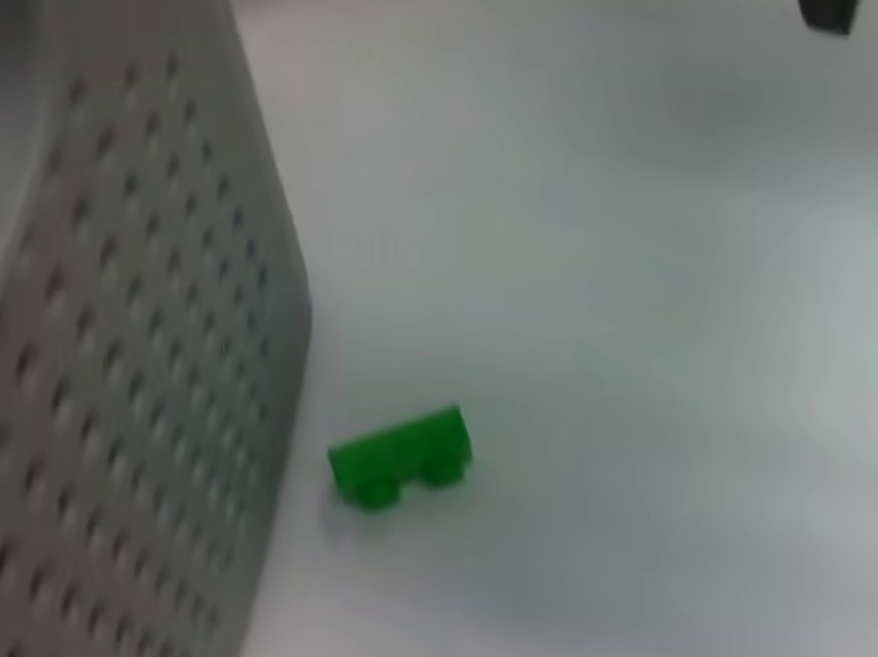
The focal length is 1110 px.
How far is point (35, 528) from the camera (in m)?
0.140
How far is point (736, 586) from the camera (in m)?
0.255
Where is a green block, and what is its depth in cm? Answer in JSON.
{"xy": [402, 458], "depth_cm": 25.1}
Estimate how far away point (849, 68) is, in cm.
31.8
